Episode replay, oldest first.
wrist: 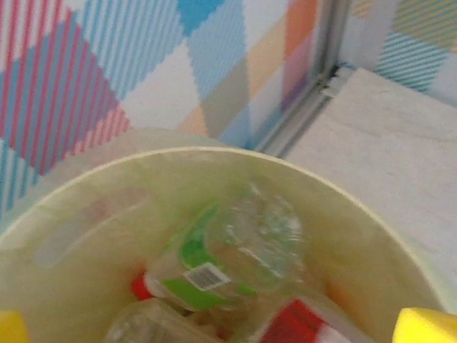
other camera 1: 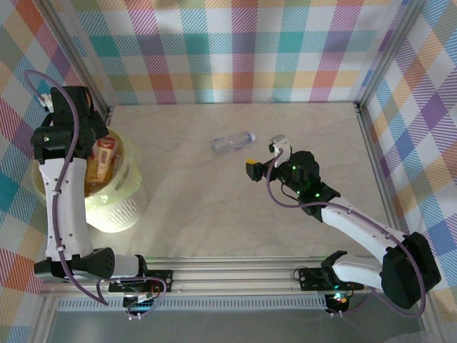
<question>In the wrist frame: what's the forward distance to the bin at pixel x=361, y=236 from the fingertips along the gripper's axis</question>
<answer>It's 10.0 cm.</answer>
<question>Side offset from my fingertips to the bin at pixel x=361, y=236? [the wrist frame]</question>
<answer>8.4 cm right, more or less.</answer>
